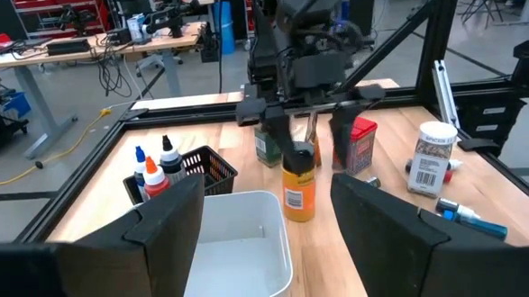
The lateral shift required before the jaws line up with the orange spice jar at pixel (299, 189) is 6.5 centimeters right.
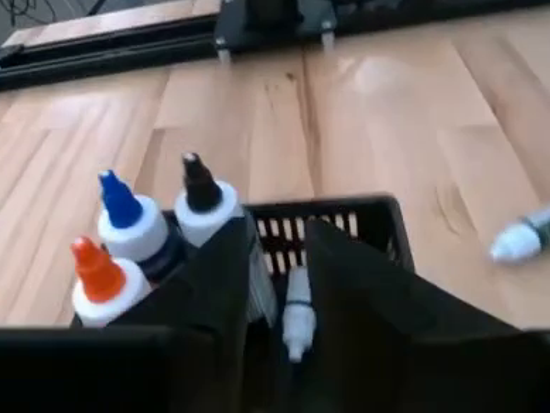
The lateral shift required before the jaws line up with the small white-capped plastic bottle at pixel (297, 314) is 2.0 centimeters right.
